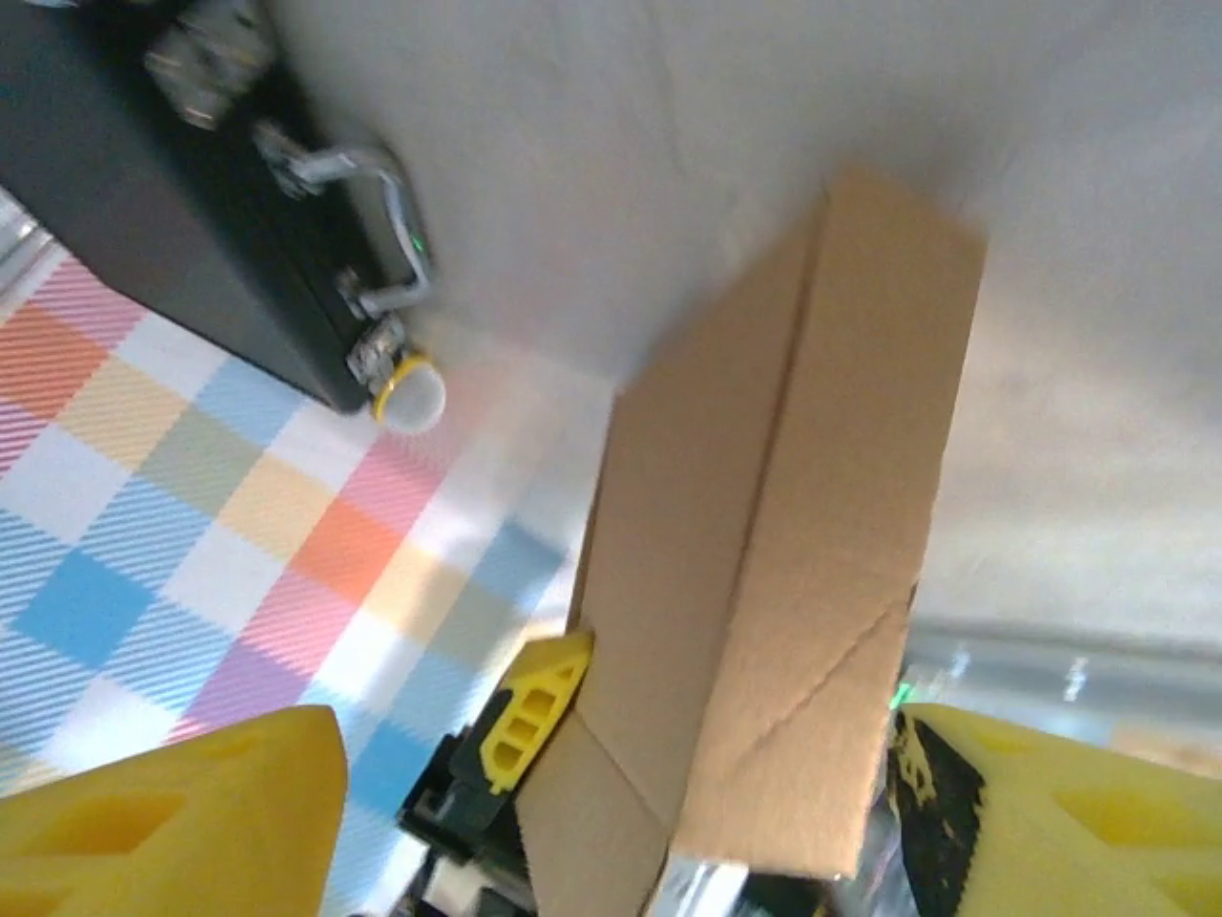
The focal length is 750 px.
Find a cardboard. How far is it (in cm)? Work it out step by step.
Position in the image: (757, 533)
Opposite edges: (683, 853), (829, 190)
Size in the image = √((829 - 683)² + (853 - 190)²) = 679 px
True size ≈ 13.7 cm
Depth = focal length × true size / size in the image = 750 × 13.7 / 679 = 15.1 cm
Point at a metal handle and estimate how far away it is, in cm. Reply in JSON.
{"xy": [302, 172], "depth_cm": 28.6}
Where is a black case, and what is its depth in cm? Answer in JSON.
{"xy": [172, 209], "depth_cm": 28.1}
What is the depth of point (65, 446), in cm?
73.1
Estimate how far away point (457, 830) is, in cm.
28.8
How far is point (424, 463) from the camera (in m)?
0.809
